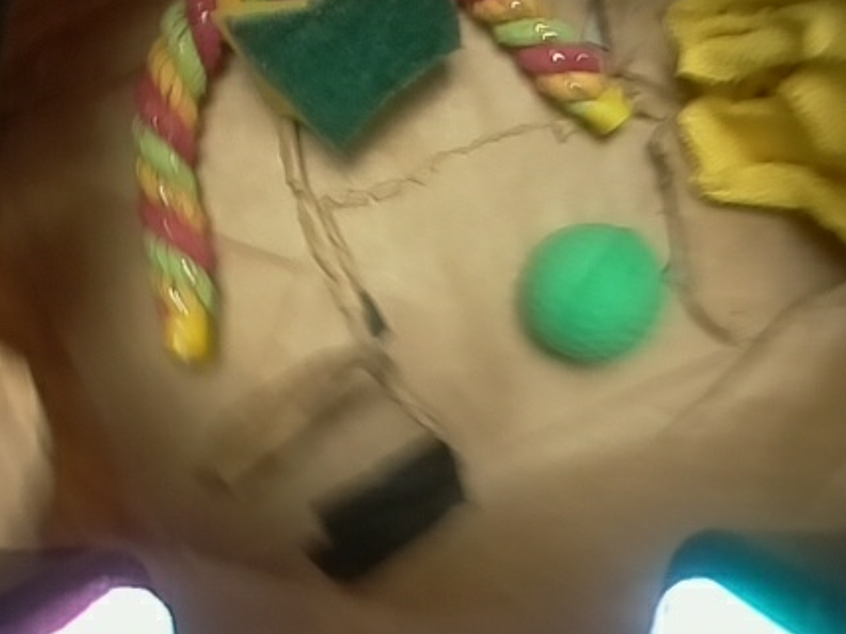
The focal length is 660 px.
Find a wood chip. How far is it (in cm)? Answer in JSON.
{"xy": [286, 424], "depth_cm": 18.6}
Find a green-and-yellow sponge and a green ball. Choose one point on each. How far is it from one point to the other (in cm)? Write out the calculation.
Green-and-yellow sponge: pixel (349, 54), depth ≈ 17.0 cm
Green ball: pixel (591, 292), depth ≈ 17.7 cm
Offset in the image plane ≈ 9.0 cm
Depth offset = 17.7 - 17.0 = 0.7 cm
Total distance = sqrt(offset in the image plane^2 + depth offset^2) = sqrt(9.0^2 + 0.7^2) = 9.0 cm
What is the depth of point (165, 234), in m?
0.187
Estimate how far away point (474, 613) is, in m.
0.216
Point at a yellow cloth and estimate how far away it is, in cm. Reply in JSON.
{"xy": [823, 123], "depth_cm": 16.7}
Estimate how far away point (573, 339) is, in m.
0.184
